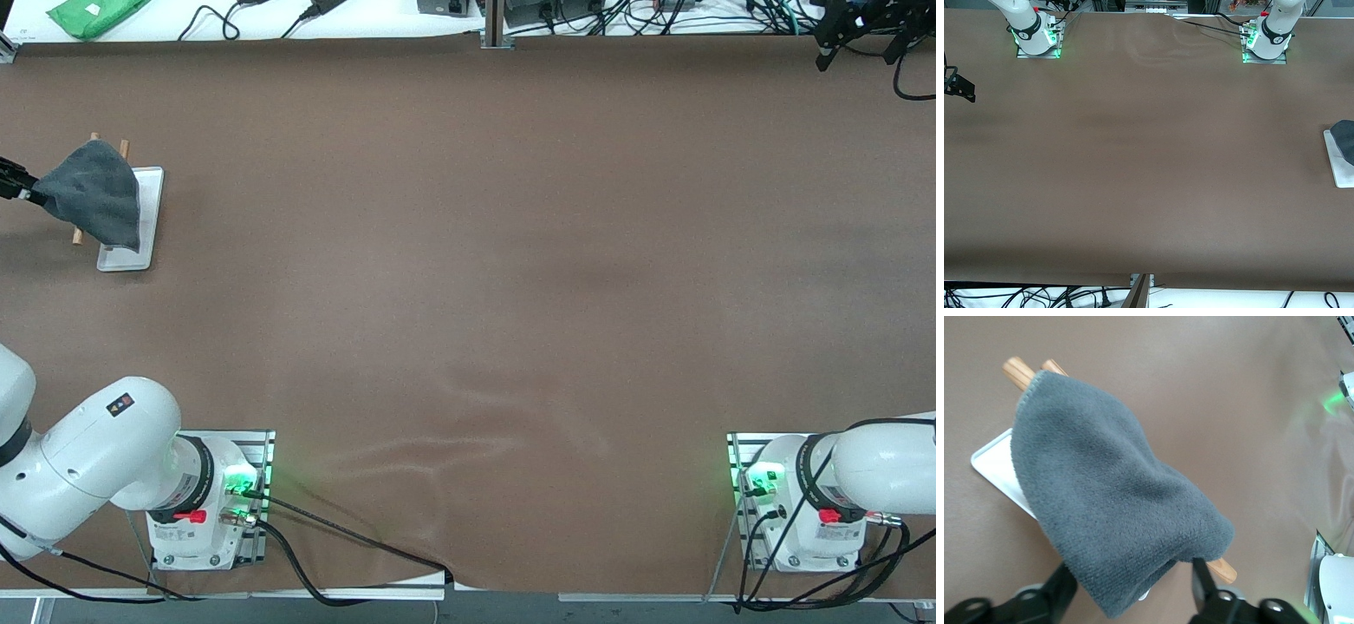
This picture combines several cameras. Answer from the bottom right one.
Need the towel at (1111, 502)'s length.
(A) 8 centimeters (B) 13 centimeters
B
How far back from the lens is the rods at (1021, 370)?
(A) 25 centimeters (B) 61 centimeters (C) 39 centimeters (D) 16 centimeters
D
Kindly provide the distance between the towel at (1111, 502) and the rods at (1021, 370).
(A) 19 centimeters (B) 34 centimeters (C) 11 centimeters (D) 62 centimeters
C
